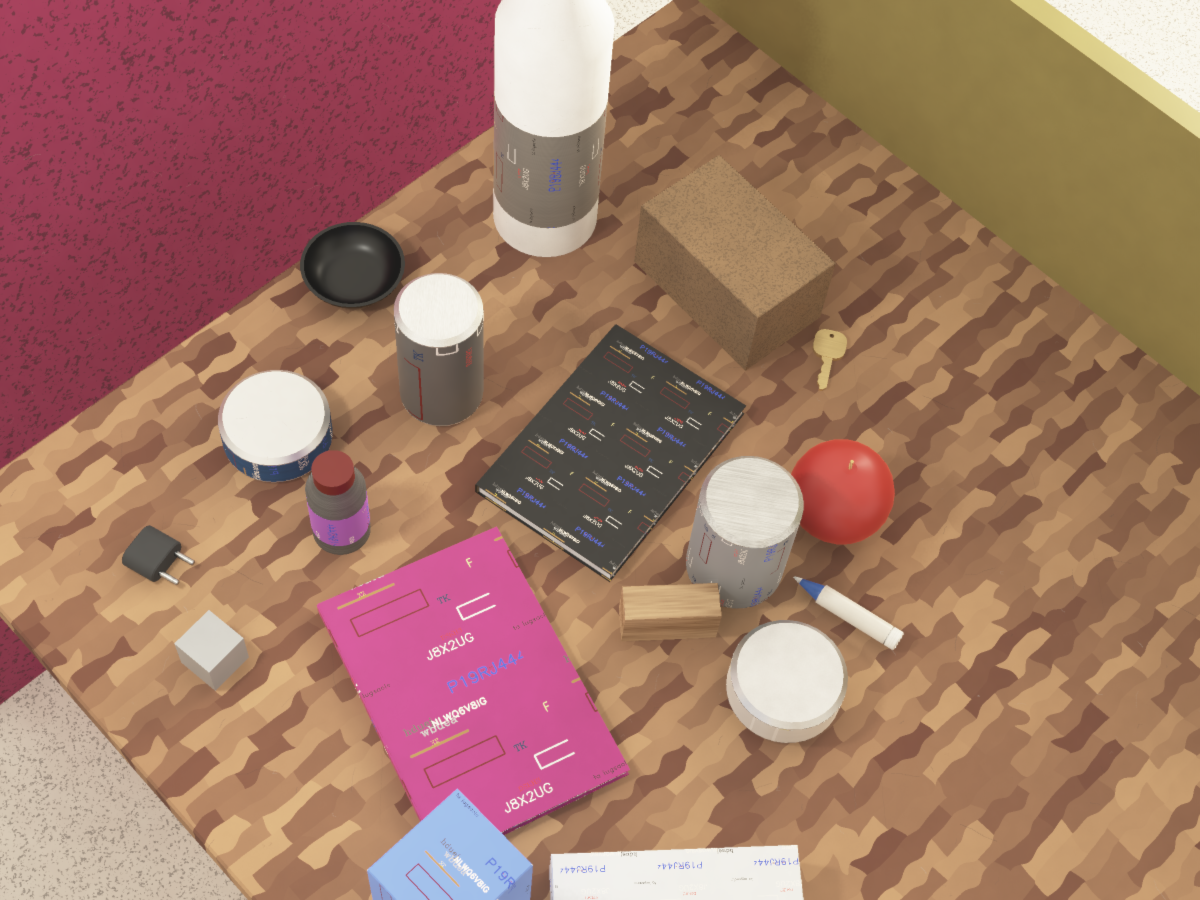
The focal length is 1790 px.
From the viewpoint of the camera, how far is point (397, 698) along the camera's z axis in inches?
50.64

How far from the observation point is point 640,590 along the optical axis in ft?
4.291

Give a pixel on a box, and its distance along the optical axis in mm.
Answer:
[732, 261], 1412 mm

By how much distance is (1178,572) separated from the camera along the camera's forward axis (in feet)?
4.544

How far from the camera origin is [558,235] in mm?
1475

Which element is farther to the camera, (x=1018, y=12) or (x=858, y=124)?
(x=858, y=124)

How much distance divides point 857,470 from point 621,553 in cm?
18.7

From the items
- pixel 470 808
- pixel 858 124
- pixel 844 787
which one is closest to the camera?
pixel 470 808

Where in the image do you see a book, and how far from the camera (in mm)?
(472, 686), 1294 mm

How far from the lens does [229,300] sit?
1.871 m

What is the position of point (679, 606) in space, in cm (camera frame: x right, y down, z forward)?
(5.8, 11.4, 130.3)

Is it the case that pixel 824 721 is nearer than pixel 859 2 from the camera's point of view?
Yes

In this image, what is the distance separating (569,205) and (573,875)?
21.24 inches

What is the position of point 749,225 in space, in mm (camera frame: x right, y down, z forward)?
(119, -179, 1430)

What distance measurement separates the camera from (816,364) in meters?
1.461

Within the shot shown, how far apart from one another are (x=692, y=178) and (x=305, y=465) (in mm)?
387

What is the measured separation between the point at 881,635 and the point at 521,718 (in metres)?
0.274

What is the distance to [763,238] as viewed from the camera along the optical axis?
1.425 metres

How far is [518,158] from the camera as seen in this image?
55.04 inches
